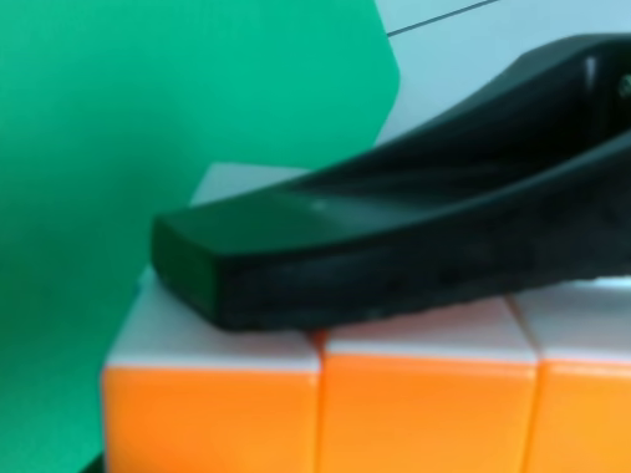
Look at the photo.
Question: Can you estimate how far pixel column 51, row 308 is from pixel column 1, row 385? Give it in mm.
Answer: 41 mm

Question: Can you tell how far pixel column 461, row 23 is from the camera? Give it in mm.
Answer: 763 mm

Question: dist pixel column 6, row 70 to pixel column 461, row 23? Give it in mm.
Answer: 528 mm

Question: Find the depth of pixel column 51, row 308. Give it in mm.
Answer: 340 mm

